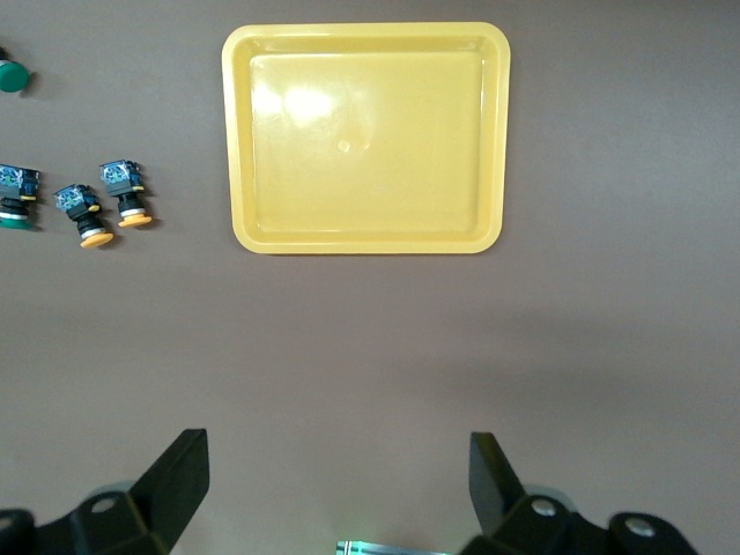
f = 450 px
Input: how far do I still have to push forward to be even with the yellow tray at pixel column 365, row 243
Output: 16.3 in ahead.
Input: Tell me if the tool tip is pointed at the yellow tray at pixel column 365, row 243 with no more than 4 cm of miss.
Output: No
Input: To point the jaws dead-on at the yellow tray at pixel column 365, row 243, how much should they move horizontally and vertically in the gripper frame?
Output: The gripper should go 0.2 in to the right and 2.3 in up.
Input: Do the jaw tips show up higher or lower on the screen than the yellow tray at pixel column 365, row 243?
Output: In the camera image, the jaw tips appear lower than the yellow tray at pixel column 365, row 243.
